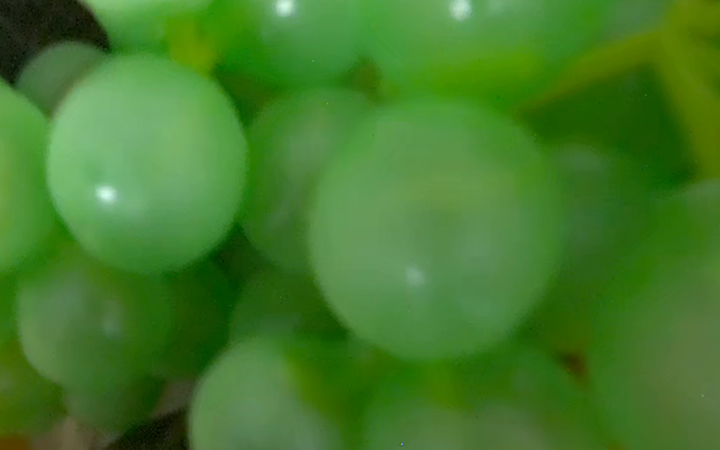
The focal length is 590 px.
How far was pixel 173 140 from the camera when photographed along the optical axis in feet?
0.183

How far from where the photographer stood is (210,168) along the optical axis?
5.8 cm

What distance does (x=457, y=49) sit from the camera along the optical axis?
5.9 centimetres

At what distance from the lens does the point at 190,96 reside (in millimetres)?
58

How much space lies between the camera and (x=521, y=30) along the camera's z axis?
6.0 cm

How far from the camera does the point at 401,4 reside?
0.059 m
